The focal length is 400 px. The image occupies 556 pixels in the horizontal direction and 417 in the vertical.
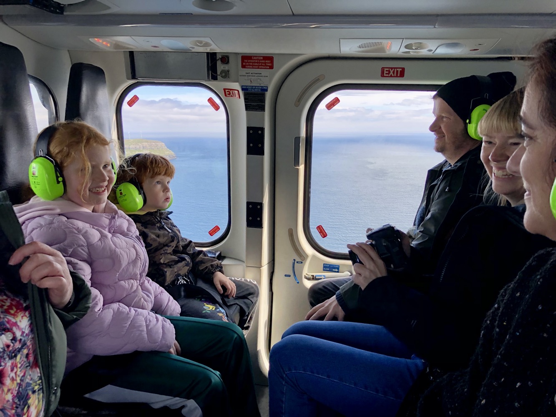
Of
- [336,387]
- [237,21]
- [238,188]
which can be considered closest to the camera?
[336,387]

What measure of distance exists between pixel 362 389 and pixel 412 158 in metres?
2.06

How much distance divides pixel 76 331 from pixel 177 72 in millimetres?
1896

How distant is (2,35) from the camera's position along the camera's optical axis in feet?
7.14

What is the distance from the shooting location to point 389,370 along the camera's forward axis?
151cm

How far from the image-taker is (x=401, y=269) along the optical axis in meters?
1.95

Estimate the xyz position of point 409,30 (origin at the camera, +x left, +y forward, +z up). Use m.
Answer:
(-0.66, 2.03, 0.90)

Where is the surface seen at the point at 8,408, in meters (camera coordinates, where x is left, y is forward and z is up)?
(0.78, 1.17, -0.58)

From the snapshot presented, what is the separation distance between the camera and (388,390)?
148cm

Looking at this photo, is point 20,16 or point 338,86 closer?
point 20,16

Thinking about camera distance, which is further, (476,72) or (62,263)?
(476,72)

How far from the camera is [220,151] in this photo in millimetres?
3188

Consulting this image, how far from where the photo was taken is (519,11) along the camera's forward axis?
1.84 m

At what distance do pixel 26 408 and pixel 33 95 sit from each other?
2037 millimetres

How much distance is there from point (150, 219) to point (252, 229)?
0.87 metres

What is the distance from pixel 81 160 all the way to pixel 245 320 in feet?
4.80

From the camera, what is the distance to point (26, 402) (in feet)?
4.09

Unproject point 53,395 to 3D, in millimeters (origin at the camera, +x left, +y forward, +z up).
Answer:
(765, 1376, -636)

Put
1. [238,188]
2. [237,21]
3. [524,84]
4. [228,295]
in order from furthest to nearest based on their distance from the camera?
[238,188] > [228,295] > [237,21] > [524,84]

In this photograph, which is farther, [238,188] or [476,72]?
[238,188]

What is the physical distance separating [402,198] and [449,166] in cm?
113

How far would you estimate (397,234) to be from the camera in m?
2.04

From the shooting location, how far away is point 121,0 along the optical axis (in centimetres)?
185
